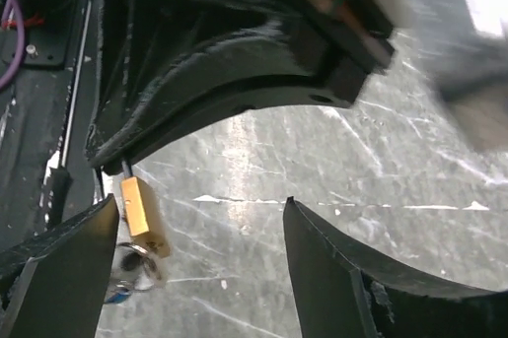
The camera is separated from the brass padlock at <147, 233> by 0.145 m.
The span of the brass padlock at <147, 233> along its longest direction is 0.030 m.
